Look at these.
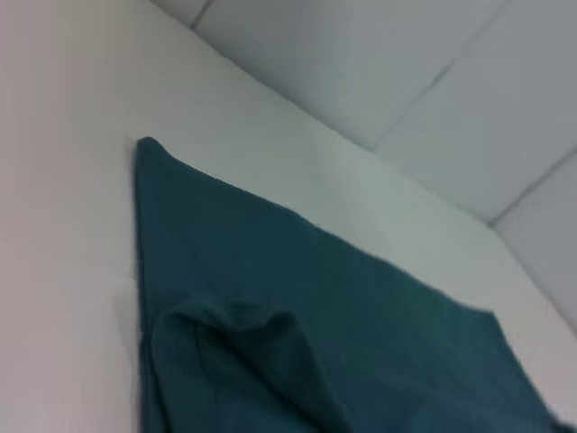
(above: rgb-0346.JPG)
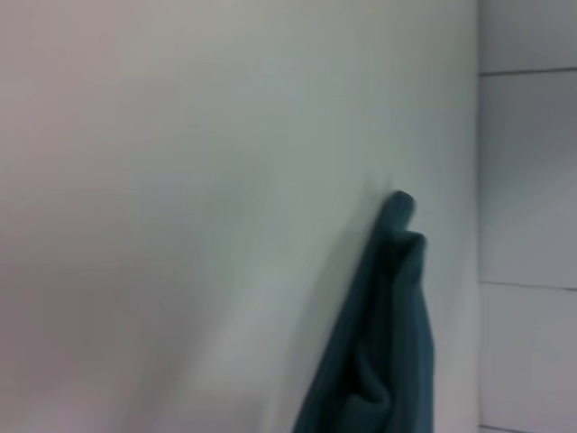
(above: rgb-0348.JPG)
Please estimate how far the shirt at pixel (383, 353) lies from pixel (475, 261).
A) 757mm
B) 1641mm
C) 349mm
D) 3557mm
A
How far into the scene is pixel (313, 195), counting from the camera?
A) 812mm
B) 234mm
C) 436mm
B
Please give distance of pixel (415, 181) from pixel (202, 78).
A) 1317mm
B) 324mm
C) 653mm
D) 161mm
B
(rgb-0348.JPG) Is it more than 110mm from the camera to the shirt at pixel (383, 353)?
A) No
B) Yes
B
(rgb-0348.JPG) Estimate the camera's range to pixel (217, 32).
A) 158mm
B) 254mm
A
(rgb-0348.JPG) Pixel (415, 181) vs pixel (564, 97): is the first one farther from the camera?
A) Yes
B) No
B
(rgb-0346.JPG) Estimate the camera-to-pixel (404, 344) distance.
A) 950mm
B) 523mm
B
